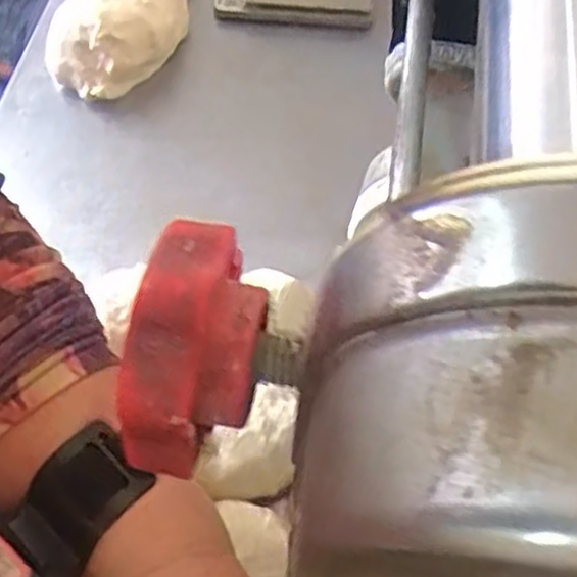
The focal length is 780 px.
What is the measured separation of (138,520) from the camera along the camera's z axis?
0.29m

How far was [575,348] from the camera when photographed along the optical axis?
93mm

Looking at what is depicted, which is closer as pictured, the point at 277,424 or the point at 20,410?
the point at 20,410

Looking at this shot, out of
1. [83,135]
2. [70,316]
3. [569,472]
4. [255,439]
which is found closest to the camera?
[569,472]

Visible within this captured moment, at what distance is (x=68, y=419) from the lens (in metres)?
0.31

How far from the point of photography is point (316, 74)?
62.3 cm

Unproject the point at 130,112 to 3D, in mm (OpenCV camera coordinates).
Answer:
(-114, -127, 555)

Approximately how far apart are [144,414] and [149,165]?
1.403ft

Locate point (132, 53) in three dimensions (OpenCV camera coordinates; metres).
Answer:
(-0.110, -0.165, 0.538)

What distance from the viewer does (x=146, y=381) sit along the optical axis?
0.13 m

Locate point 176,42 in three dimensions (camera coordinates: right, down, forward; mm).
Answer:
(-83, -183, 568)

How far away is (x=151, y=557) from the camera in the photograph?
0.28m

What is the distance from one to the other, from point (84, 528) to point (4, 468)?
41 mm

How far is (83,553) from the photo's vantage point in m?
0.29

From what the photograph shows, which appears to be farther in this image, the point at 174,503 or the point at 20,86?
the point at 20,86

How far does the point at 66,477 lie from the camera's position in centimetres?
29.6

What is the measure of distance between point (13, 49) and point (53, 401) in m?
1.13

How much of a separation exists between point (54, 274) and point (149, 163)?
21.2 cm

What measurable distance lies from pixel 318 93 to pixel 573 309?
555 mm

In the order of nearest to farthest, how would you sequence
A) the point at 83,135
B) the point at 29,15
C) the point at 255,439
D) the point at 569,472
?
the point at 569,472, the point at 255,439, the point at 83,135, the point at 29,15

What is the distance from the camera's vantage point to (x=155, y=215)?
523 mm

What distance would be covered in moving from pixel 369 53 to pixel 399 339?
0.54 meters

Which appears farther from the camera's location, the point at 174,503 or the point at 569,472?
the point at 174,503
